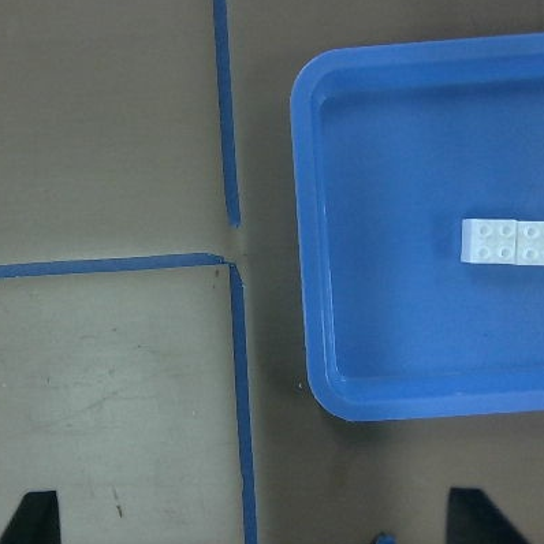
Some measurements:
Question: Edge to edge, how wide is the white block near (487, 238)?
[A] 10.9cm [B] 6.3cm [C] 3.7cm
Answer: C

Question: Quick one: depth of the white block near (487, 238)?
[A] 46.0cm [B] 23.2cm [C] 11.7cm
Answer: A

